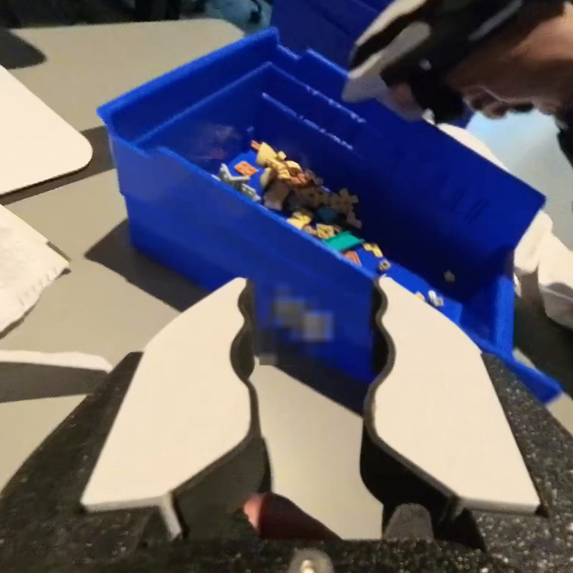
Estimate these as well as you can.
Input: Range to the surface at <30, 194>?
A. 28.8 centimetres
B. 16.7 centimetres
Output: A
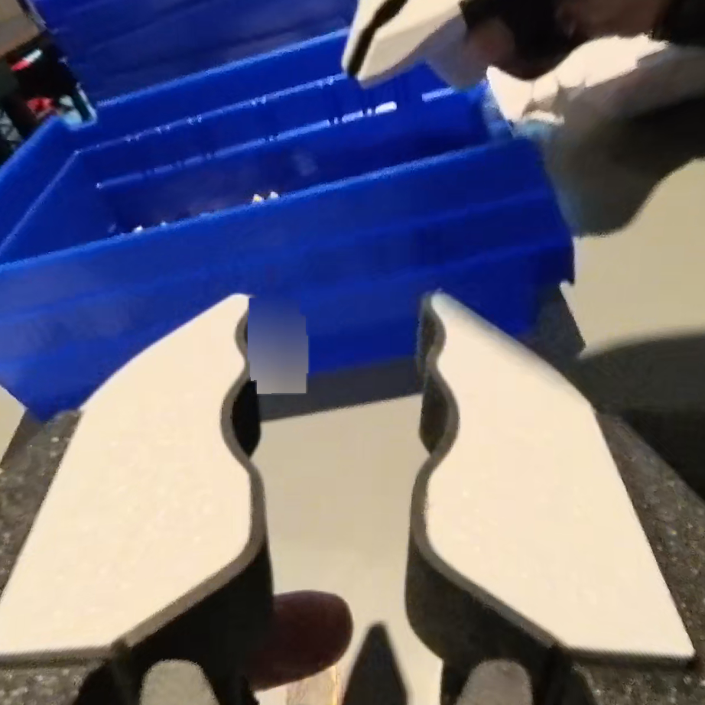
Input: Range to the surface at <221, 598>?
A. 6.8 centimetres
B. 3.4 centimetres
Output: A
